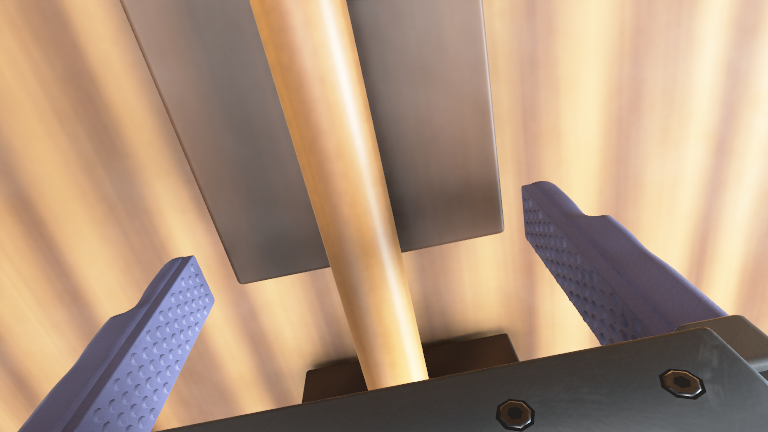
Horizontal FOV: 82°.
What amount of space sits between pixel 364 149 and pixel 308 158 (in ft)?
0.051

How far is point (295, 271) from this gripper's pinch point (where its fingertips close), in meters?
0.029

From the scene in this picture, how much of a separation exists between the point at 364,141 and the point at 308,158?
1.6 cm

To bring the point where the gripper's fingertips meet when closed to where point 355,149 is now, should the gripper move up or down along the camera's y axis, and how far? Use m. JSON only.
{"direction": "up", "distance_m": 0.028}

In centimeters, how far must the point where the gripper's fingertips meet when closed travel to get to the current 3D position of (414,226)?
2.0

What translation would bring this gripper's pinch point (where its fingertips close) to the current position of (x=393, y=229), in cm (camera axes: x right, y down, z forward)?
(1.1, -0.6, -1.2)

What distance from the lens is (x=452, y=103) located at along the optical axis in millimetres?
138

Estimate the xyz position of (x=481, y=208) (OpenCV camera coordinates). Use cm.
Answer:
(3.4, -0.3, 15.5)

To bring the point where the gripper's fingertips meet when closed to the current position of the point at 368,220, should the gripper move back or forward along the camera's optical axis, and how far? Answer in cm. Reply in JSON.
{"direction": "back", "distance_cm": 2.3}

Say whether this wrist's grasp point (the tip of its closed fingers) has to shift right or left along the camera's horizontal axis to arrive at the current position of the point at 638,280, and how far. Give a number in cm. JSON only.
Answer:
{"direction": "right", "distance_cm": 6.0}

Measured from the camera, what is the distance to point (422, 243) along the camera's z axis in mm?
160

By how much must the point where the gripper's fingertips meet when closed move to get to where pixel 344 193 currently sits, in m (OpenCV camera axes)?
(-0.003, -0.016, -0.028)

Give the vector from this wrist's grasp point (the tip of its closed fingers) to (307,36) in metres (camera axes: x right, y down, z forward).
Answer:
(-0.011, -0.053, -0.046)

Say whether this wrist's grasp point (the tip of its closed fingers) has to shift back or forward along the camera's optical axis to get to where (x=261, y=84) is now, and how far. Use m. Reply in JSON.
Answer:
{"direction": "back", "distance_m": 0.019}

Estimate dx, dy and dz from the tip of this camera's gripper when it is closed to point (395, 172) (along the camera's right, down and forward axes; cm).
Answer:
(1.2, -2.5, -0.5)

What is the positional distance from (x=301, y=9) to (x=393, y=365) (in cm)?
11.3

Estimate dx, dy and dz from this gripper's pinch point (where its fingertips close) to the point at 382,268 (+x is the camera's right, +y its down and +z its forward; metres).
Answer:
(0.007, 0.006, -0.015)

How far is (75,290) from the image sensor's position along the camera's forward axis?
0.238 metres

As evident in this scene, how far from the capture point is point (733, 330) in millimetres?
74

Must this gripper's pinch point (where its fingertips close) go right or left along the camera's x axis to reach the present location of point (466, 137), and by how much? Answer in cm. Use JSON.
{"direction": "right", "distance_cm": 3.4}
